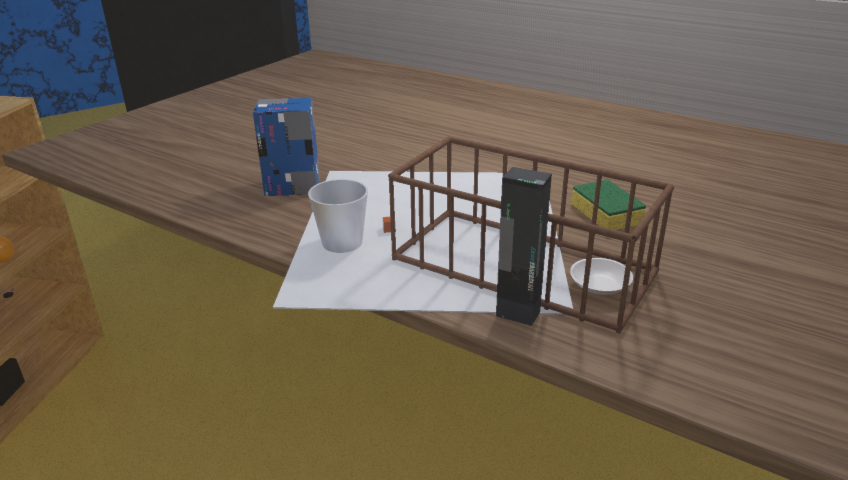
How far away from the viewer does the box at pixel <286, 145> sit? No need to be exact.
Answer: 1216mm
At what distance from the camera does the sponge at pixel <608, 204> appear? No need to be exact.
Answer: 1138mm
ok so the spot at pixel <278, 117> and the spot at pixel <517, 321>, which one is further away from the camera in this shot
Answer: the spot at pixel <278, 117>
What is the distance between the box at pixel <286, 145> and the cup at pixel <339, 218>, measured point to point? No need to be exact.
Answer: 246mm
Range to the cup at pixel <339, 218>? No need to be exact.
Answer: 1041mm
